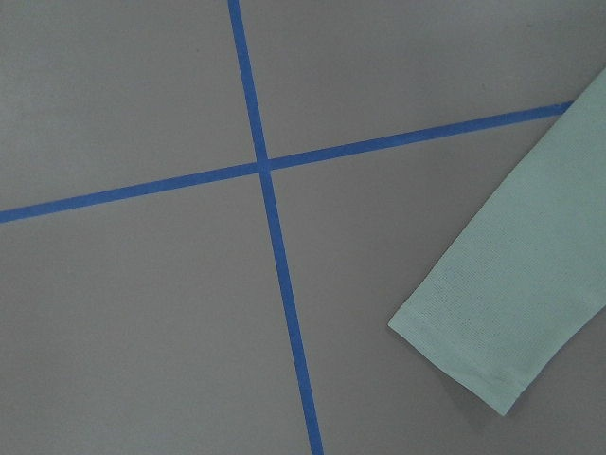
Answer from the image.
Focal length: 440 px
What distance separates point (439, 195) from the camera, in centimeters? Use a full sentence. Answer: The camera is separated from point (439, 195) by 38.6 centimeters.
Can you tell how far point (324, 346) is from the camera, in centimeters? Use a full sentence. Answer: The distance between the camera and point (324, 346) comes out to 37.7 centimeters.
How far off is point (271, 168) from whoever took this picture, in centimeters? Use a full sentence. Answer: The scene depth at point (271, 168) is 38.7 centimeters.
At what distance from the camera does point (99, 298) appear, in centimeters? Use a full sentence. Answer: Measured from the camera, point (99, 298) is 38.0 centimeters away.
